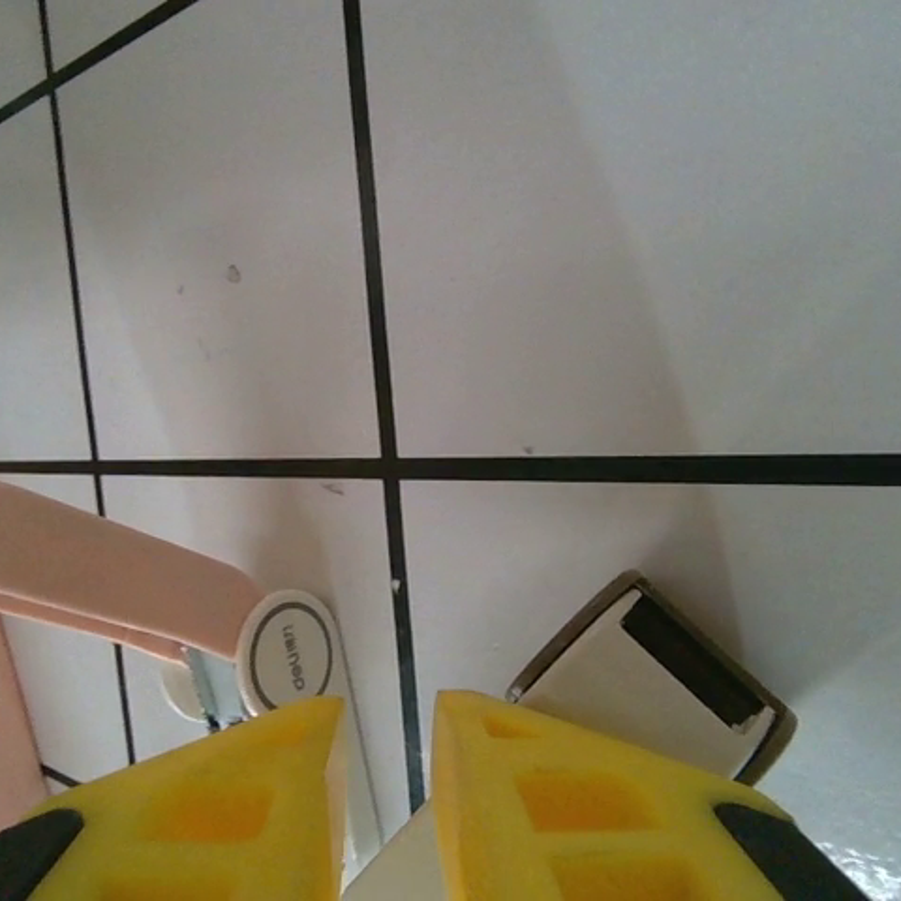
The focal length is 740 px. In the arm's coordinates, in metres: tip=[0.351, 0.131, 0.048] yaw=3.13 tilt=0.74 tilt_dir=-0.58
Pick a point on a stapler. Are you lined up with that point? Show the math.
Stapler: pixel (77, 571)
Spot straight below the gripper: (534, 645)
Gap right in the picture ≈ -0.049 m
Gap up in the picture ≈ 0.016 m
Picture right, in the arm's axes = (cos(yaw), sin(yaw)) = (cos(3.13), sin(3.13)) = (-1.000, 0.012)
Picture up, in the arm's axes = (-sin(yaw), cos(yaw)) = (-0.012, -1.000)
Move = gap right × picture right + gap up × picture up = -0.049 × (-1.000, 0.012) + 0.016 × (-0.012, -1.000) = (0.049, -0.017) m
Goal = tip + move = (0.351, 0.131) + (0.049, -0.017) = (0.400, 0.114) m
Length of the move = √(0.049² + (-0.017)²) = 0.052 m
Lined up (within 0.02 m)? 0.052 ≥ 0.02, so no
